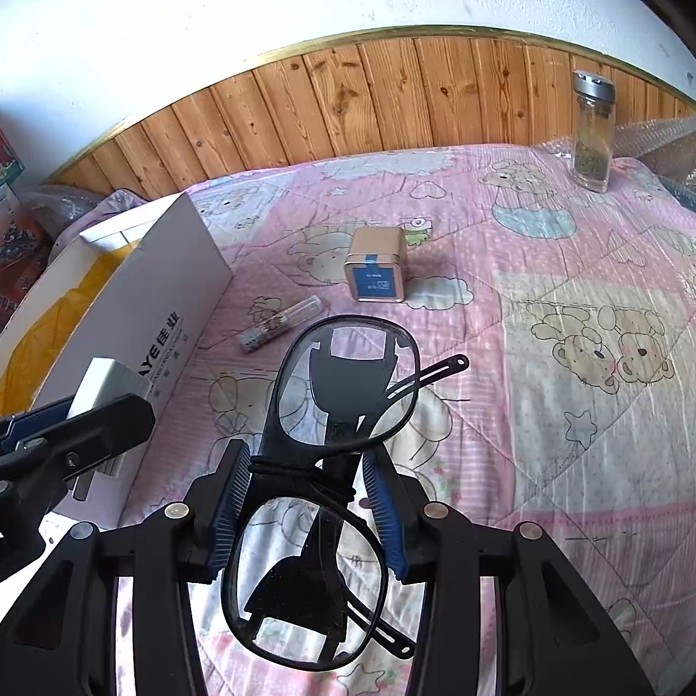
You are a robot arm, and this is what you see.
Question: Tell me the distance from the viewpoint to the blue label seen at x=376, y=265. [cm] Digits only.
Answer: 25.2

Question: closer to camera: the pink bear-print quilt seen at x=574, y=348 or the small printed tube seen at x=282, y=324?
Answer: pink bear-print quilt

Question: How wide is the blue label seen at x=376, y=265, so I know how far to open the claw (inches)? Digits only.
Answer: 1.3

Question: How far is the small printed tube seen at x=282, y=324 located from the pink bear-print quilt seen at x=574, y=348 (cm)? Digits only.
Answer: 25.2

